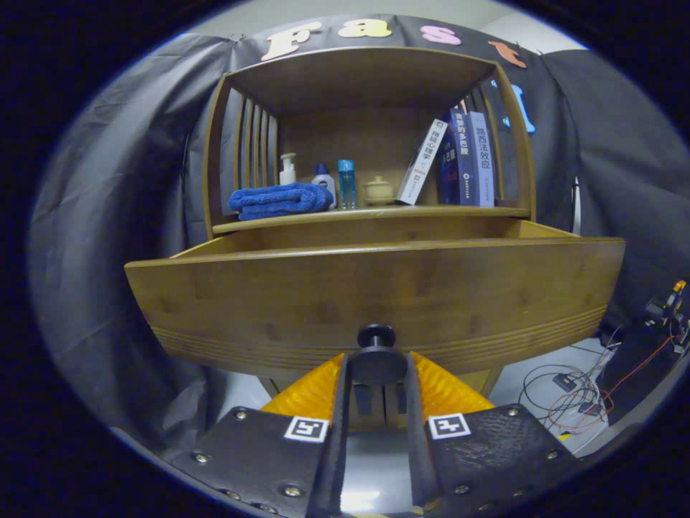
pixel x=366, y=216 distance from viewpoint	33cm
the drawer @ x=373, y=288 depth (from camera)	14cm
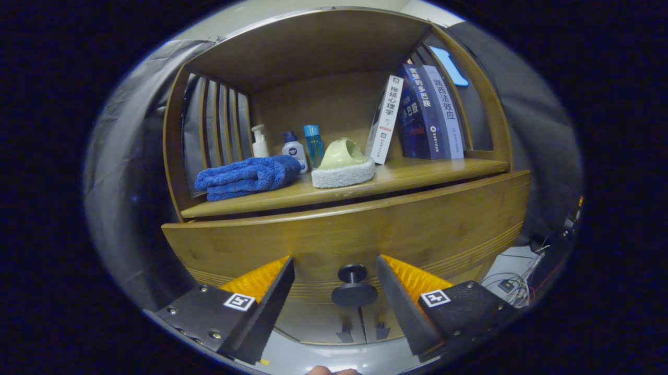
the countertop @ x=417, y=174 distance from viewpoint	18cm
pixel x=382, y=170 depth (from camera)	27cm
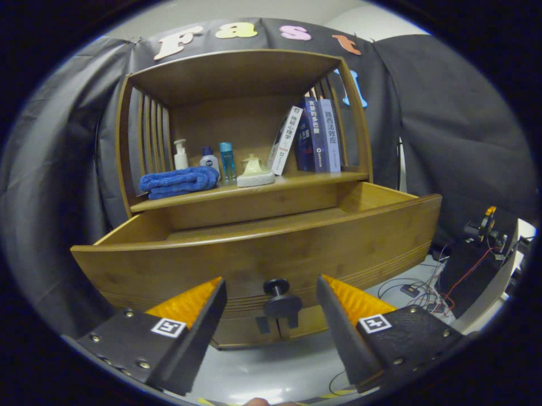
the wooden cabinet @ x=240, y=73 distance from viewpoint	41cm
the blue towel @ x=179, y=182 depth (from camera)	37cm
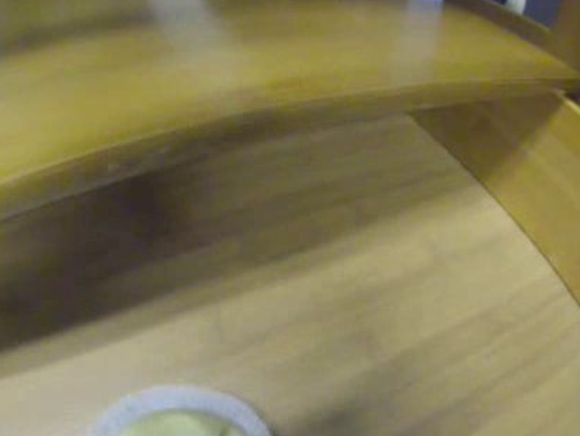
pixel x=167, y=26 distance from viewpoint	20cm
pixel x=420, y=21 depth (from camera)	25cm
